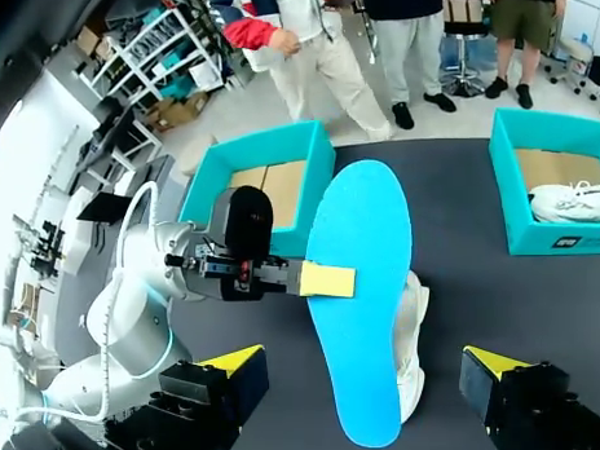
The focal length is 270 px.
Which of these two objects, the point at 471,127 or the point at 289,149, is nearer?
the point at 289,149

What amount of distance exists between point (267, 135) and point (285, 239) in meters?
0.32

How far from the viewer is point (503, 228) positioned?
45.0cm

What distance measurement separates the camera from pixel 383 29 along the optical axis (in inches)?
44.86

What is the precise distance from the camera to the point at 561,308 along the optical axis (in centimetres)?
32.3

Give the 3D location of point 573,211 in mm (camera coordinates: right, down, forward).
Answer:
(510, -45, 321)

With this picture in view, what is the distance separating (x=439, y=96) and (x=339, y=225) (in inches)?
74.30

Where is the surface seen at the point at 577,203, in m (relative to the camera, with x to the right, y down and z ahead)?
(0.513, -0.061, 0.313)

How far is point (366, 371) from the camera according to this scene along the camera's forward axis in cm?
19.2

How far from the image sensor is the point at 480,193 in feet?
1.66

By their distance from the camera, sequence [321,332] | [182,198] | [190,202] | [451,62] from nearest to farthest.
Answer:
[321,332] → [190,202] → [182,198] → [451,62]

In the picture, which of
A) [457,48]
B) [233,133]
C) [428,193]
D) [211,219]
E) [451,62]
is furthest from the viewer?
[233,133]

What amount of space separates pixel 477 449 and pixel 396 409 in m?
0.36

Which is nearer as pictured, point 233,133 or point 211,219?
point 211,219

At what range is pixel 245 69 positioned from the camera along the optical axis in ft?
9.61

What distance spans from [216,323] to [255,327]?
5.10 inches

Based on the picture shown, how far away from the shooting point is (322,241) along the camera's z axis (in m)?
0.23

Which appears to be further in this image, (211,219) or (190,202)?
(190,202)

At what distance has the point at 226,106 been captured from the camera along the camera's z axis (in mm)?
2885

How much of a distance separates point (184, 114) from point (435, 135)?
296.7 centimetres

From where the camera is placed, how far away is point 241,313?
63.9 cm

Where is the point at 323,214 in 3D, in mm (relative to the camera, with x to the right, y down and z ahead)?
(20, -9, 231)

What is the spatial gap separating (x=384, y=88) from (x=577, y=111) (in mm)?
1685
